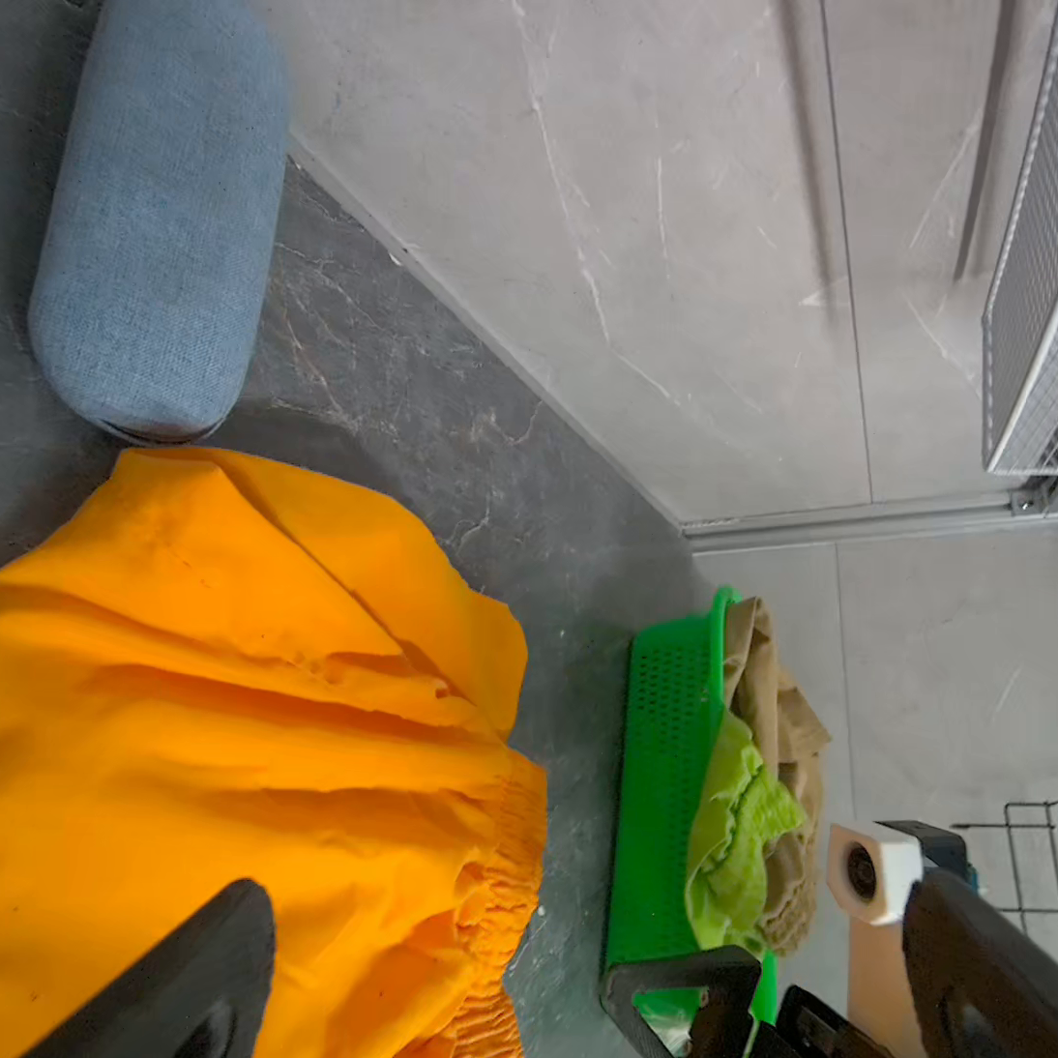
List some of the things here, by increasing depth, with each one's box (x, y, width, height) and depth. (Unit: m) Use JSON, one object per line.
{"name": "blue-gray fabric case", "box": [29, 0, 259, 444], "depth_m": 0.198}
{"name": "green towel", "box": [686, 712, 120, 243], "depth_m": 0.460}
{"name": "green plastic basket", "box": [606, 586, 172, 437], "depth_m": 0.552}
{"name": "brown cloth", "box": [723, 598, 108, 357], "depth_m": 0.675}

